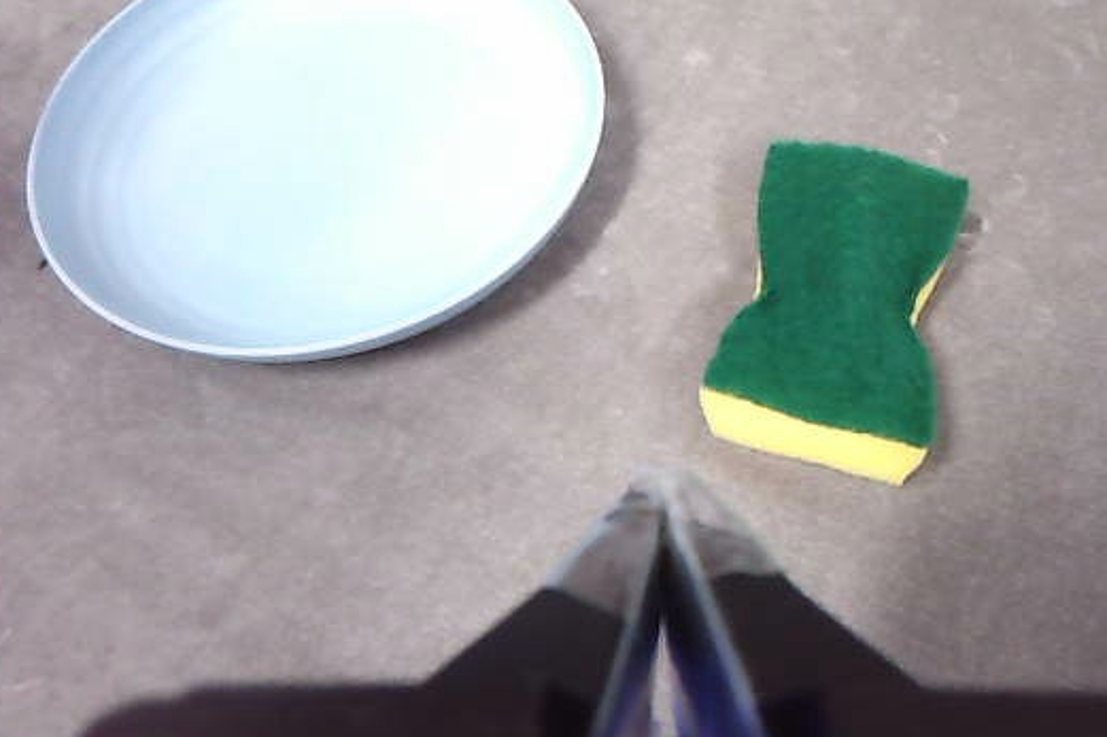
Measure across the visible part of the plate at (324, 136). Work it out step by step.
True size ≈ 19.8 cm
Edges: (37, 236), (595, 50)
Apparent size = √((595 - 37)² + (236 - 50)²) = 588 px
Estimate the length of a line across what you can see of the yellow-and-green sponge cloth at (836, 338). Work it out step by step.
True size ≈ 10.3 cm
Edges: (805, 459), (884, 154)
Apparent size = √((884 - 805)² + (459 - 154)²) = 315 px
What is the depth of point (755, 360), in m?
0.28
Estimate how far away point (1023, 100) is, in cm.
37.5
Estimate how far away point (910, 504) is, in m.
0.29
